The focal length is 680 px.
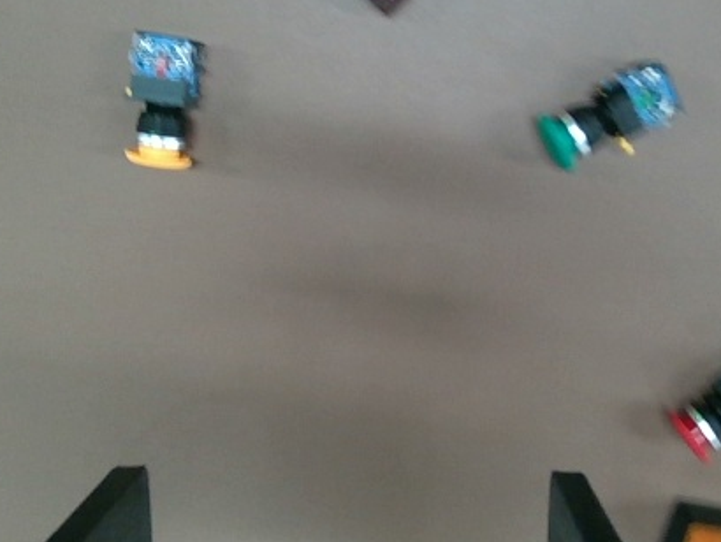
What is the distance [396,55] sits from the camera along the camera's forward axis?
16.25 inches

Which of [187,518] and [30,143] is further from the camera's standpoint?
[187,518]

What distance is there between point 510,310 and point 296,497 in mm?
214

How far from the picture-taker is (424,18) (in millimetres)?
404

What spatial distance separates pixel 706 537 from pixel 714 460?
0.178 ft

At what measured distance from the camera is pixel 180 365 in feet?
1.61

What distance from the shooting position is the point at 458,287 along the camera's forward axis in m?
0.46

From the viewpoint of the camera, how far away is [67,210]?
461mm

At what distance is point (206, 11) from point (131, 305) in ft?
0.67

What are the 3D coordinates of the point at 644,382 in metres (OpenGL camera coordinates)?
(0.199, -0.078, -0.470)

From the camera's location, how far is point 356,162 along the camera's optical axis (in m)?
0.44

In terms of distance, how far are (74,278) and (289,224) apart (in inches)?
6.08

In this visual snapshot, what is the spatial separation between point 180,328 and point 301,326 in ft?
0.28

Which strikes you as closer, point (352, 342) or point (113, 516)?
point (113, 516)

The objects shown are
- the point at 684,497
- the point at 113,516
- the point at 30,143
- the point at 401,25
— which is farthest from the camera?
the point at 684,497

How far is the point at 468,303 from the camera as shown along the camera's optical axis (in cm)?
46.1

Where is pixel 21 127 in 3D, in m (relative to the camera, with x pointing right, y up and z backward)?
(-0.218, 0.093, -0.446)

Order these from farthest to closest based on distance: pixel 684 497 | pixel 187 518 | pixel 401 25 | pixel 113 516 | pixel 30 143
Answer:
pixel 187 518 > pixel 684 497 > pixel 30 143 > pixel 401 25 > pixel 113 516

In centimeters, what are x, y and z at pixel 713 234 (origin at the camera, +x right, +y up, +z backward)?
(23.2, 2.4, -43.3)

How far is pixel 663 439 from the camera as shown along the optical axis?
48.2 centimetres

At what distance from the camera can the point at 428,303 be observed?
1.518 ft

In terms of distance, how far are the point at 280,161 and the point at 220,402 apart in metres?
0.18

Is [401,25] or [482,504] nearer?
[401,25]
